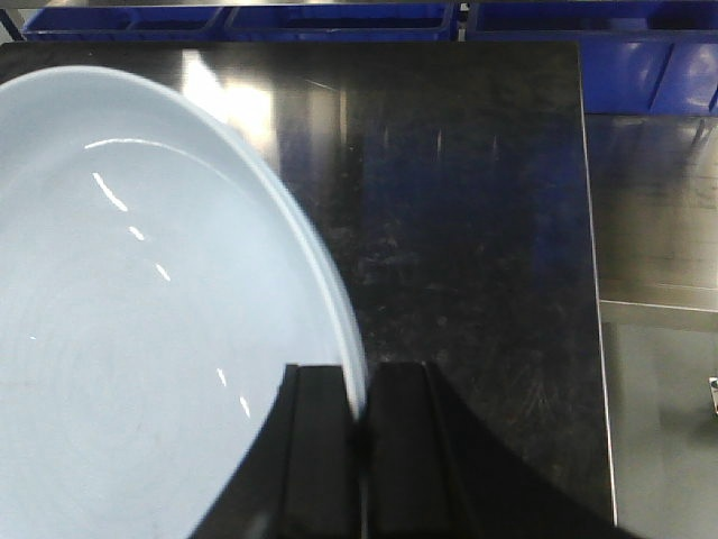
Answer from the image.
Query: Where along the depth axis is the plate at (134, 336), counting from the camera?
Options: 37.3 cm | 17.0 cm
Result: 17.0 cm
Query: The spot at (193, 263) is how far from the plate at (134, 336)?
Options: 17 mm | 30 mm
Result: 30 mm
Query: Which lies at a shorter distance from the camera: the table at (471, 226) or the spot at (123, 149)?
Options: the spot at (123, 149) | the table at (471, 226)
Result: the spot at (123, 149)
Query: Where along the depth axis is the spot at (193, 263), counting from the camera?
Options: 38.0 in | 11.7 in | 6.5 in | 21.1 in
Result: 6.5 in
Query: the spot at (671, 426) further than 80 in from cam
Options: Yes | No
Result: No
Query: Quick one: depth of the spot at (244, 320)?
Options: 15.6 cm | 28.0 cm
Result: 15.6 cm
